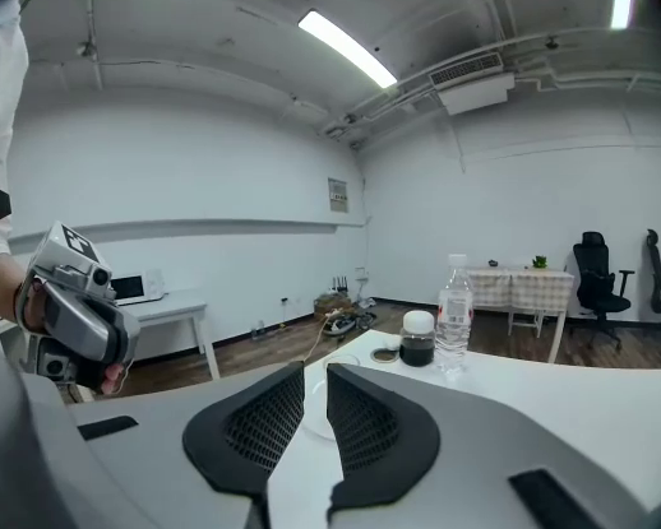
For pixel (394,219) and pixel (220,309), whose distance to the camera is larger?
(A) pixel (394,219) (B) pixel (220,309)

(A) pixel (394,219)

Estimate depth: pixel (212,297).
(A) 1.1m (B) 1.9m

(B) 1.9m

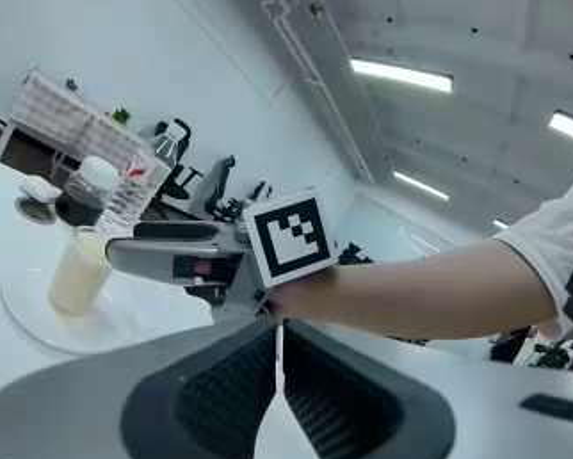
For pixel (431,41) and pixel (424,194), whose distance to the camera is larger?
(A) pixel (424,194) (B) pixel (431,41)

(A) pixel (424,194)

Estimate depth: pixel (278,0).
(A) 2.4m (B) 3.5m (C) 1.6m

(A) 2.4m

